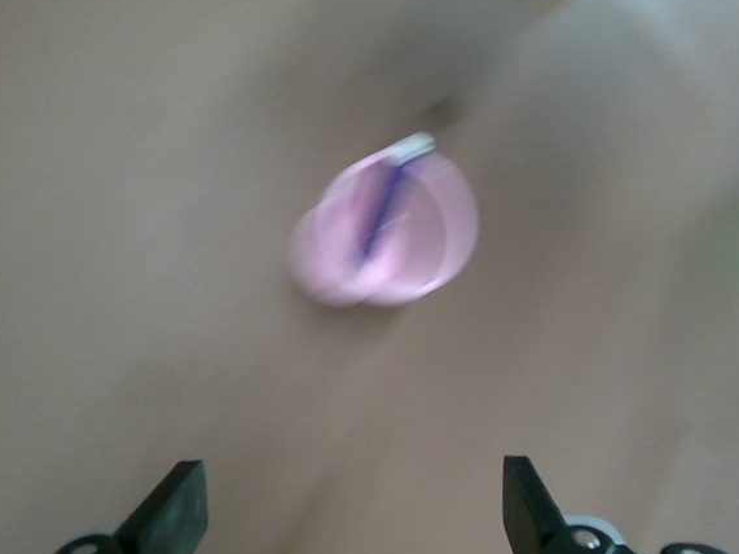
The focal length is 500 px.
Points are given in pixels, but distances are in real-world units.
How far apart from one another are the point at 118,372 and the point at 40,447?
6.0 cm

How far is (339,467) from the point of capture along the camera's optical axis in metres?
0.376

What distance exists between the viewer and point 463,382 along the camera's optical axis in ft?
1.376

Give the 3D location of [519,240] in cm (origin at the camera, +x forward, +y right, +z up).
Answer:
(45.0, 13.6, 3.3)

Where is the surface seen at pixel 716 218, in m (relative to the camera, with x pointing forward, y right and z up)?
(0.547, 0.392, 0.067)

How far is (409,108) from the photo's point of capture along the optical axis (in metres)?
0.420

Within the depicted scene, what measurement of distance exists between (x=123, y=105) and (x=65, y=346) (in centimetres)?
16.3

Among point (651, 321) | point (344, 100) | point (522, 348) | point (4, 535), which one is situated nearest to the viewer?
point (4, 535)

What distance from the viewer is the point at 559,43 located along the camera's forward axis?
48.5cm

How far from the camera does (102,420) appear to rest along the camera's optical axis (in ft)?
1.068

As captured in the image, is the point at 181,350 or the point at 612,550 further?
the point at 181,350

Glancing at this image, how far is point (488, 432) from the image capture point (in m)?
0.423

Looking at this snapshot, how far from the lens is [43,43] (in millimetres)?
330

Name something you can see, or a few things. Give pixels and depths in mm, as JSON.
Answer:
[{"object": "holder", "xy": [416, 241], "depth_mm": 403}]

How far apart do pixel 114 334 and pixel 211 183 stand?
4.76 inches

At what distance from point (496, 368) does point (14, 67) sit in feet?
1.344

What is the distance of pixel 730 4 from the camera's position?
58.9cm

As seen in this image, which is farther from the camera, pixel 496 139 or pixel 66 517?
pixel 496 139
